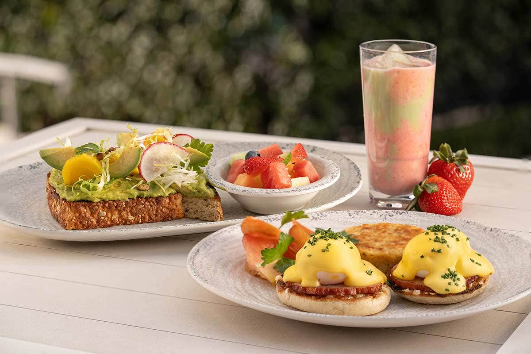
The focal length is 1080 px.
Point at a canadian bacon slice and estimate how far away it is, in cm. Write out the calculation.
Position in the image: (333, 289)
Endpoints: (286, 286), (381, 289)
Size in the image = sqrt((381 - 286)^2 + (289 - 286)^2) = 95 px
Real size: about 6.9 cm
Distance = focal length * real size / size in the image = 1080 * 6.9 / 95 = 78.4 cm
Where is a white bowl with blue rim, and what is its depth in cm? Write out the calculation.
Position in the image: (273, 194)
Endpoints: (207, 177), (336, 181)
Size in the image = sqrt((336 - 207)^2 + (181 - 177)^2) = 129 px
Real size: about 11.8 cm
Distance = focal length * real size / size in the image = 1080 * 11.8 / 129 = 98.8 cm
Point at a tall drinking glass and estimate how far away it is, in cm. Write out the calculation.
Position in the image: (398, 116)
Endpoints: (394, 207), (399, 40)
Size in the image = sqrt((399 - 394)^2 + (207 - 40)^2) = 167 px
Real size: about 15.8 cm
Distance = focal length * real size / size in the image = 1080 * 15.8 / 167 = 102.2 cm
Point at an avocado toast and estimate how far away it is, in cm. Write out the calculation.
Position in the image: (130, 180)
Endpoints: (47, 185), (205, 177)
Size in the image = sqrt((205 - 47)^2 + (185 - 177)^2) = 158 px
Real size: about 14.1 cm
Distance = focal length * real size / size in the image = 1080 * 14.1 / 158 = 96.4 cm
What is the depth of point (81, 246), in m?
0.951
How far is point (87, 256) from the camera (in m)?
0.931
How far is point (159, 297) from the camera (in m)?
0.856
